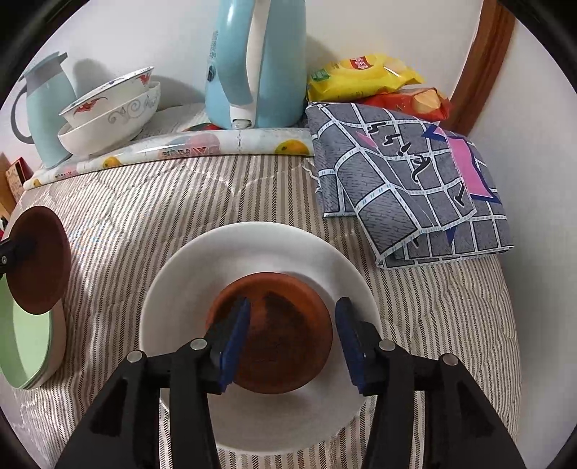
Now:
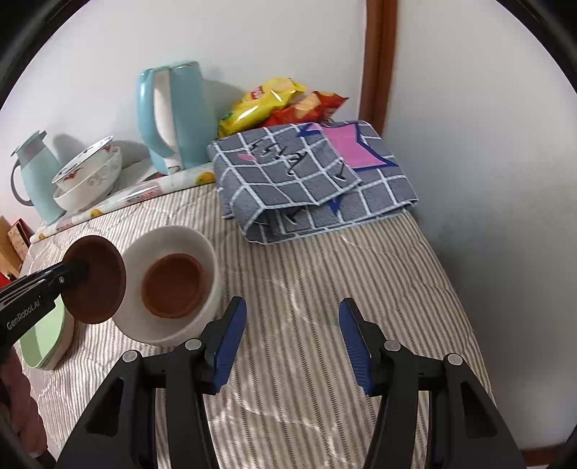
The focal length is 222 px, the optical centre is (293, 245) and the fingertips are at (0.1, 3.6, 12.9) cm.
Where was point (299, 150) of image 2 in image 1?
[423, 154]
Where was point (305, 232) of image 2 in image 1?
[423, 260]
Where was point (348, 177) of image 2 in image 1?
[466, 204]
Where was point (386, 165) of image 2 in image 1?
[493, 200]
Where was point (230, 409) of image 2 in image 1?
out of view
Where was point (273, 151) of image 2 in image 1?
[396, 143]
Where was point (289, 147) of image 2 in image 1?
[413, 145]
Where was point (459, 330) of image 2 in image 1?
[516, 388]
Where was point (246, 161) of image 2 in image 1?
[369, 146]
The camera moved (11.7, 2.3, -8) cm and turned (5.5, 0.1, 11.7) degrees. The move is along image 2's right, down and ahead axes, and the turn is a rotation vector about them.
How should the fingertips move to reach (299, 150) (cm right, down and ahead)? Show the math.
Match in image 1: (423, 154)
Lens distortion: too large to triangulate
Depth: about 29.7 cm
Right of the camera: about 0.9 cm
Down from the camera: about -13.6 cm
Offset = (right, down, depth) - fingertips = (0.9, -13.6, 29.7) - (0.1, 3.6, 12.9) = (0.8, -17.2, 16.8) cm
Between the fingers? no
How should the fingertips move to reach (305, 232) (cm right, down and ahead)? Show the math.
Match in image 1: (423, 260)
Lens distortion: too large to triangulate
Depth: about 27.4 cm
Right of the camera = (x - centre x) * depth / focal length = (305 - 293) * 27.4 / 222 = 1.5 cm
Down from the camera = (y - centre y) * depth / focal length = (232 - 245) * 27.4 / 222 = -1.6 cm
Offset = (right, down, depth) - fingertips = (1.5, -1.6, 27.4) - (0.1, 3.6, 12.9) = (1.4, -5.2, 14.5) cm
Between the fingers? no
